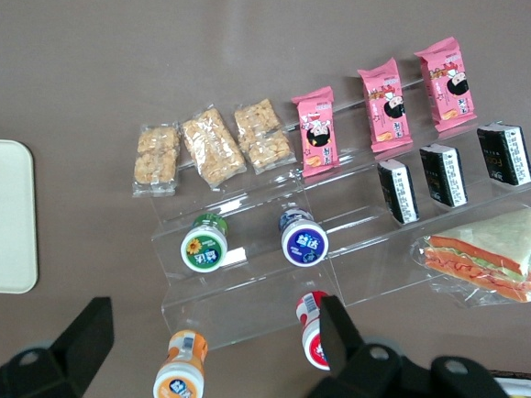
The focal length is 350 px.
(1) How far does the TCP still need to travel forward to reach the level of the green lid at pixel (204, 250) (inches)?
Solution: 10 inches
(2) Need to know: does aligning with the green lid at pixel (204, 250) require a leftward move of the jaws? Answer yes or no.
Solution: yes
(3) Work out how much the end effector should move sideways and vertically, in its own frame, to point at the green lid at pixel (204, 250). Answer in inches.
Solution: left: 1 inch / down: 3 inches
